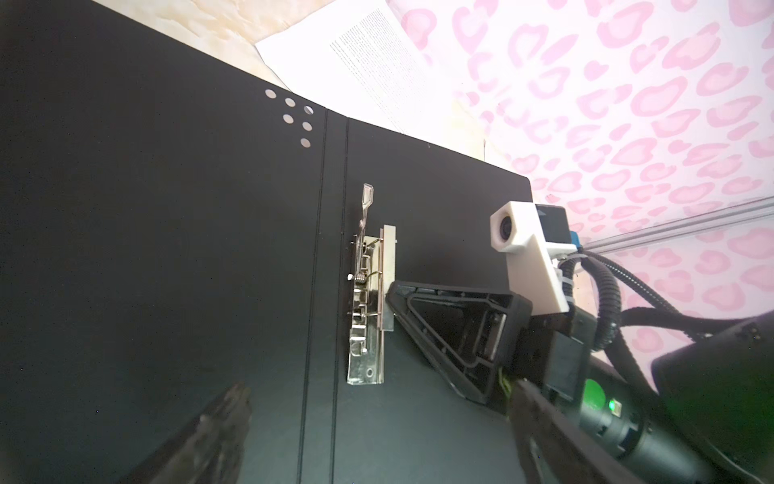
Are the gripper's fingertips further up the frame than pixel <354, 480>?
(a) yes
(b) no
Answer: (a)
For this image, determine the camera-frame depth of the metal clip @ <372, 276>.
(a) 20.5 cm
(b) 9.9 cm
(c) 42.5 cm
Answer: (a)
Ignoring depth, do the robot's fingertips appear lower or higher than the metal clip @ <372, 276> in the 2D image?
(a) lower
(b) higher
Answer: (a)
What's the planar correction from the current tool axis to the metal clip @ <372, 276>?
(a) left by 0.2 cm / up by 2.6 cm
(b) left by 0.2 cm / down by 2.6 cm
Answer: (b)
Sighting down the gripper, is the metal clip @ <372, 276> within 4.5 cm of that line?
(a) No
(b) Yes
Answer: (b)
